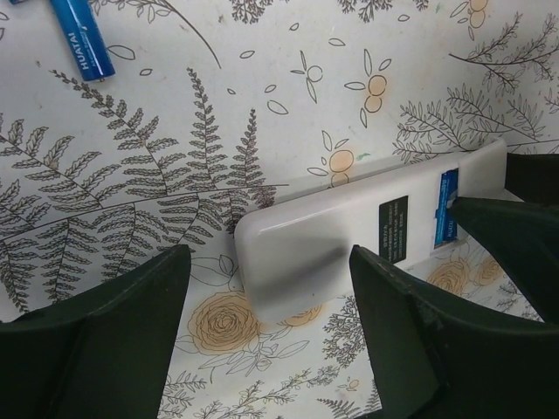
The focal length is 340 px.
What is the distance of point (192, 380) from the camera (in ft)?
0.60

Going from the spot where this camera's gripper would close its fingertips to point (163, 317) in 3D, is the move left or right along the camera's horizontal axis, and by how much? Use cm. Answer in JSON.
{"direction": "left", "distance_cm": 3.6}

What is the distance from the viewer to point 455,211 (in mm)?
174

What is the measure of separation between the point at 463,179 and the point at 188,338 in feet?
0.53

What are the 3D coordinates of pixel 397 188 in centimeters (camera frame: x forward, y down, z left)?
(15.6, -1.1, -5.7)

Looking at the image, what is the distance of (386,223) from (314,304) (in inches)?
2.01

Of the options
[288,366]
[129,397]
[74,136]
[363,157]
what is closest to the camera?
[129,397]

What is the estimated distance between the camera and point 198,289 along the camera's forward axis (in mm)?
161

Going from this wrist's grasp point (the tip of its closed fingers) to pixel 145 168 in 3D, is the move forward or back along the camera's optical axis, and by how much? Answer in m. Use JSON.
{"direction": "back", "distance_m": 0.018}

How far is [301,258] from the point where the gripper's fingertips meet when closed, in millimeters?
14

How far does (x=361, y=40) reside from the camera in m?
0.14

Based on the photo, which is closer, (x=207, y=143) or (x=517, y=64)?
(x=207, y=143)

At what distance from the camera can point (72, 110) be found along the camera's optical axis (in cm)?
11.5

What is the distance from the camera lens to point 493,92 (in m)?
0.18

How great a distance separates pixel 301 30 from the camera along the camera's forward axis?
131 millimetres

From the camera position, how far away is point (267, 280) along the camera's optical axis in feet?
0.49

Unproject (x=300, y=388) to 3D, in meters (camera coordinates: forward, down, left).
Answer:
(0.216, 0.112, -0.018)

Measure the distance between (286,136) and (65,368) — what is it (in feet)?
0.37

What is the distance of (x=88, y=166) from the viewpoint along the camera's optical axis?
124 mm

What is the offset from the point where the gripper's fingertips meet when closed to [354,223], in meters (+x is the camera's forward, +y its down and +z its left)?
(0.004, -0.013, -0.038)

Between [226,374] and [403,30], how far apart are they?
0.628ft

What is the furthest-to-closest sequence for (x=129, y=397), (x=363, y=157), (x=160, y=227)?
(x=363, y=157) > (x=160, y=227) > (x=129, y=397)

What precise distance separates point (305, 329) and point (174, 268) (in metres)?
0.10

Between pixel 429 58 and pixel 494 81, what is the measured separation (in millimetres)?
46

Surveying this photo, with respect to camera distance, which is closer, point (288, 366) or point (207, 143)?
point (207, 143)

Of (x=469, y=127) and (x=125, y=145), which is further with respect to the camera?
(x=469, y=127)

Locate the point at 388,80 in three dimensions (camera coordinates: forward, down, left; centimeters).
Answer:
(15.2, -5.9, -5.2)
